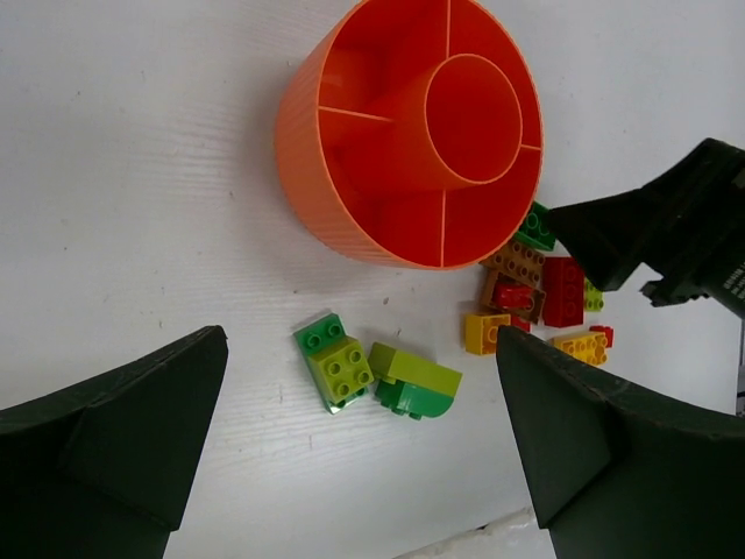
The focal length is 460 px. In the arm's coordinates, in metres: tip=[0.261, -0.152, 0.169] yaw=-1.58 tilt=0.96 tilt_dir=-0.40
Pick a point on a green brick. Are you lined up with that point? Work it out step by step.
Green brick: pixel (391, 366)
Spot straight below the gripper: (245, 306)
Gap right in the image ≈ 0.091 m
Gap up in the image ≈ -0.043 m
Image right, in the arm's axes = (cos(yaw), sin(yaw)) = (cos(-1.58), sin(-1.58)) = (-0.009, -1.000)
Image up, in the arm's axes = (-sin(yaw), cos(yaw)) = (1.000, -0.009)
Move = gap right × image right + gap up × image up = 0.091 × (-0.009, -1.000) + (-0.043) × (1.000, -0.009) = (-0.044, -0.091) m
Goal = tip + move = (0.261, -0.152) + (-0.044, -0.091) = (0.217, -0.243) m
Distance to move = √((-0.044)² + (-0.091)²) = 0.101 m
Lined up (within 0.02 m)? 0.101 ≥ 0.02, so no
